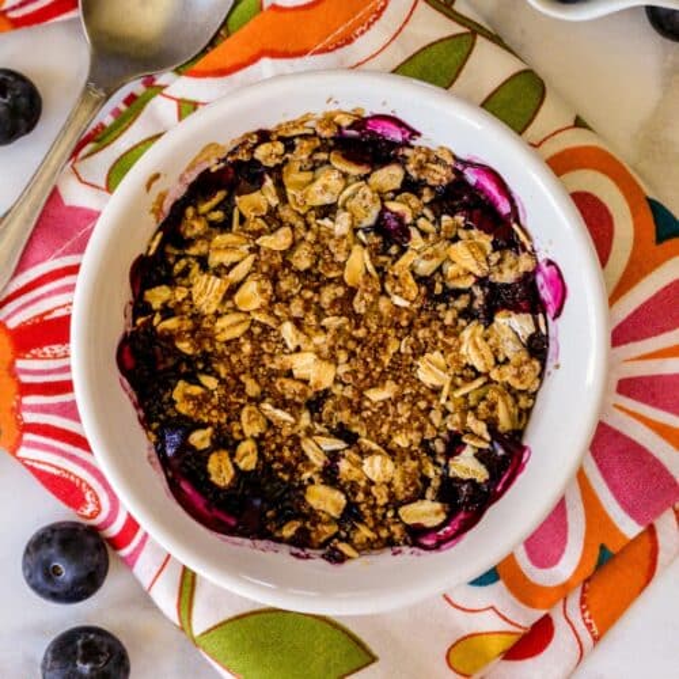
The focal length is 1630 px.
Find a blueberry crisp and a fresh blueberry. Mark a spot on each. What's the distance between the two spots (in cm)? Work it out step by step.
Blueberry crisp: at (338, 338), depth: about 29.7 cm
Fresh blueberry: at (65, 562), depth: about 30.3 cm
Gap across the image: about 6.6 cm
Depth gap = 30.3 - 29.7 = 0.6 cm
Straight-line distance = sqrt(gap across the image^2 + depth gap^2) = sqrt(6.6^2 + 0.6^2) = 6.6 cm
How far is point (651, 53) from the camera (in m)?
0.309
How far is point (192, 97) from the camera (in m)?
0.303
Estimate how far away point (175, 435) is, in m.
0.298
